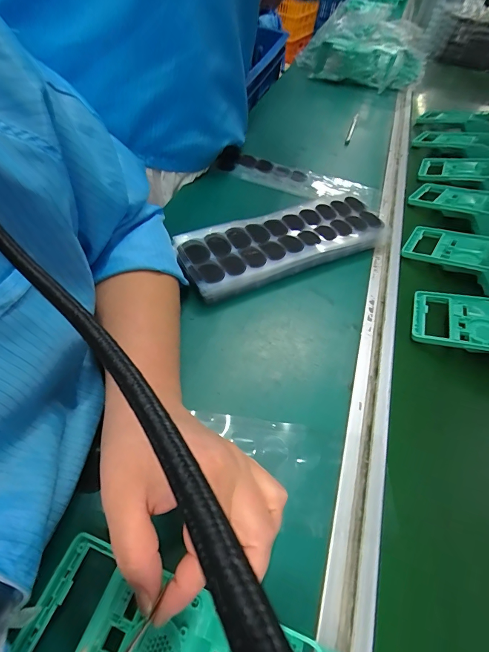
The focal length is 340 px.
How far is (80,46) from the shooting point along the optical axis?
15.06 inches

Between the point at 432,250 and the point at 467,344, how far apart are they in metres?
0.153

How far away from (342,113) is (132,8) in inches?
22.98

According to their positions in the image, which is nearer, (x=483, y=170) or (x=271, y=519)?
(x=271, y=519)

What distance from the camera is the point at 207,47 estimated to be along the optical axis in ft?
1.378

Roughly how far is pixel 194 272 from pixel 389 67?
92.1 centimetres

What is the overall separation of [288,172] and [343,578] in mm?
565

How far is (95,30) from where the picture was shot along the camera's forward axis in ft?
1.227

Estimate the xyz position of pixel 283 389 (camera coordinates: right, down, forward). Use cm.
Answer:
(3.8, 6.2, 33.0)

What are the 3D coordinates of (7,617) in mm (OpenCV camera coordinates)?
(-121, 149, 172)

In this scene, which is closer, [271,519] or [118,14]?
[271,519]

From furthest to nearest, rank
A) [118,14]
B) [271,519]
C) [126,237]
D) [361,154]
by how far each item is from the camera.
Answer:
[361,154] > [118,14] > [126,237] > [271,519]

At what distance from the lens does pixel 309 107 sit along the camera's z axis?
0.951 meters

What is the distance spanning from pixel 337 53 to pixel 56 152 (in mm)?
1122

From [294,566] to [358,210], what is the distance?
440mm

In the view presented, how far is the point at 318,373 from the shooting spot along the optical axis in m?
0.343

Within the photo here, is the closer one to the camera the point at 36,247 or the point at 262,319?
the point at 36,247

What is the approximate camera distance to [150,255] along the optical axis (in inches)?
11.95

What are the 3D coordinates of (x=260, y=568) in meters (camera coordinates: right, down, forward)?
(0.008, 0.131, 0.181)

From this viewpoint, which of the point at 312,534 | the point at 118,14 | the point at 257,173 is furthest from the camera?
the point at 257,173

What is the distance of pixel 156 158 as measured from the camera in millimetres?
481

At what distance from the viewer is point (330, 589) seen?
23.5 cm

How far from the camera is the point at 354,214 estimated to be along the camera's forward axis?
47.8 centimetres
